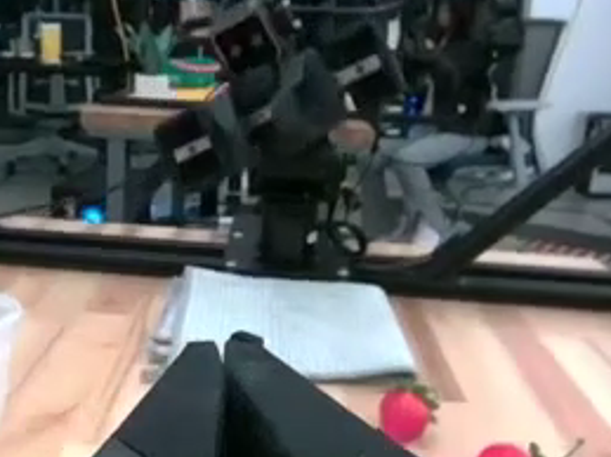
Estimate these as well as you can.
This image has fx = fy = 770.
Q: How much more remote from the camera is the spot at column 133, row 93 than the spot at column 432, row 368 (m)? Reply in plain English.
A: Around 1.74 m, I think.
Q: the spot at column 1, row 180 or the spot at column 458, row 288 nearer to camera
Reply in plain English.
A: I'd say the spot at column 458, row 288.
Q: Say the depth of the spot at column 67, row 12. [m] Reply in plain English.
A: Approximately 4.55 m.
Q: Guess how far the spot at column 173, row 378 is from the lens. [m] Reply in plain English.
A: The camera is 0.09 m from the spot at column 173, row 378.
Q: Roughly how far is the spot at column 67, row 12 from the spot at column 600, row 64 in the actual scene (m)? Reply in plain English.
A: Looks like 3.14 m.
Q: Estimate depth: the spot at column 600, row 64. [m] Reply in plain English.
A: Close to 4.80 m.
